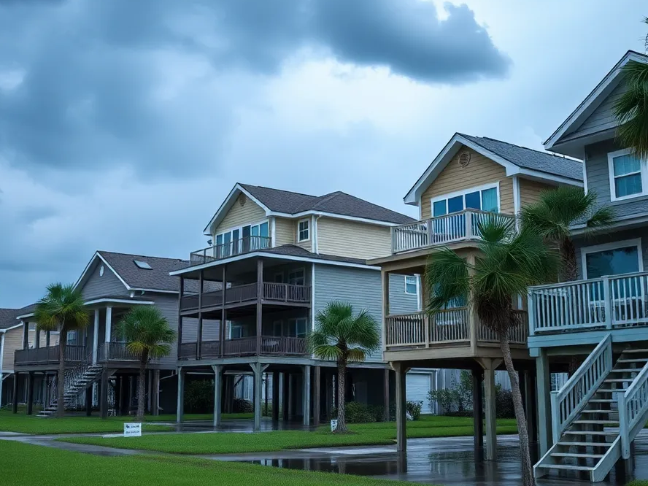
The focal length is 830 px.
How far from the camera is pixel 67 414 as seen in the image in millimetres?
50146

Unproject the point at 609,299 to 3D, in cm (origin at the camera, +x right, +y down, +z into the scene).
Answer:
(626, 124, 1824)

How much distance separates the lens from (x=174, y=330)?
50844 millimetres

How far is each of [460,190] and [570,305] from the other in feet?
30.6

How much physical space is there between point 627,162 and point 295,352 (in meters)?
20.2

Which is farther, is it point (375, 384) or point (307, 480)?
point (375, 384)

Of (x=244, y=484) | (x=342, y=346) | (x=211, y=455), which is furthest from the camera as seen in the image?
(x=342, y=346)

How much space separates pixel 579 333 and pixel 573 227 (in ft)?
15.0

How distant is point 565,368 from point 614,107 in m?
11.5

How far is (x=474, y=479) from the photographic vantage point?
54.3 ft

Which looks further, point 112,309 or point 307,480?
point 112,309

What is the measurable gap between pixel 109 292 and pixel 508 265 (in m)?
43.1

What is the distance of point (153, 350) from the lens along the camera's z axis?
43.2 metres

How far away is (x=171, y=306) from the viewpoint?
51655 millimetres

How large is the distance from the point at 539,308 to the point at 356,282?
2406cm

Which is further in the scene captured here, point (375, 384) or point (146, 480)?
point (375, 384)

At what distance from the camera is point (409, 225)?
25.3m

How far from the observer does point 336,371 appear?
4356 cm

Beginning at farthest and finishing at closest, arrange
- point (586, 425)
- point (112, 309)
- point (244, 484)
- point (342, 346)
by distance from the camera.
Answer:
point (112, 309)
point (342, 346)
point (586, 425)
point (244, 484)

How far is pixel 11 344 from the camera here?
217 feet

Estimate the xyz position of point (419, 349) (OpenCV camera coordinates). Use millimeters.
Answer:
(2739, 3056, 23952)

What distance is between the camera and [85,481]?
47.7ft

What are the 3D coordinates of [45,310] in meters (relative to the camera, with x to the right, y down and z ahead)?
(-15.14, 3.67, 45.37)
